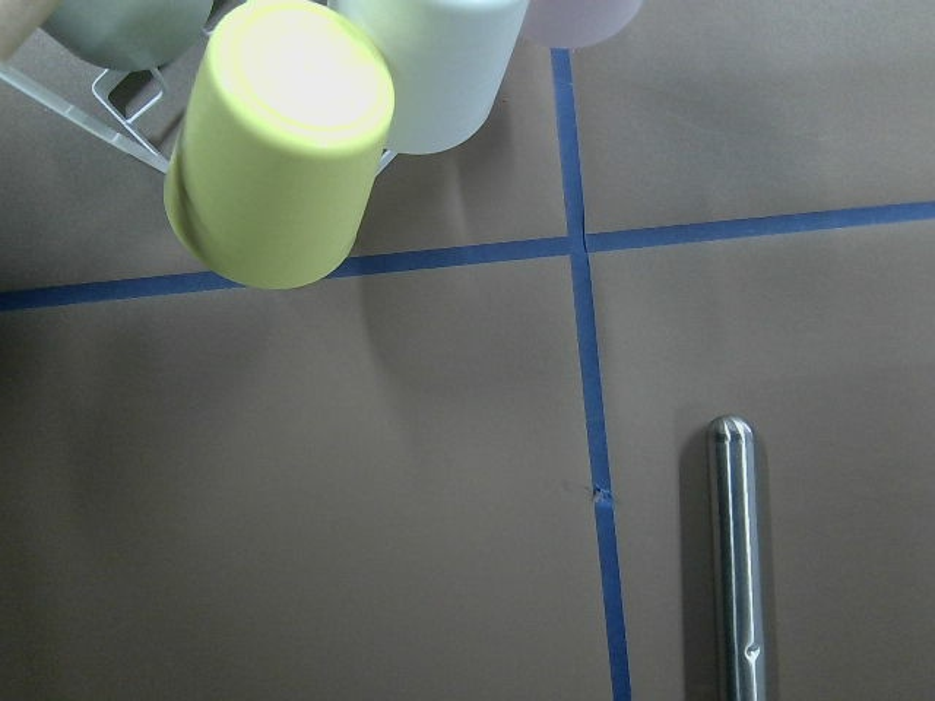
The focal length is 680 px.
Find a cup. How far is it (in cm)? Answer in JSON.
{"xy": [273, 161], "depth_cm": 20.1}
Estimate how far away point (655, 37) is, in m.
0.355
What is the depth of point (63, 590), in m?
0.352
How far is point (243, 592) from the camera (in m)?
0.355
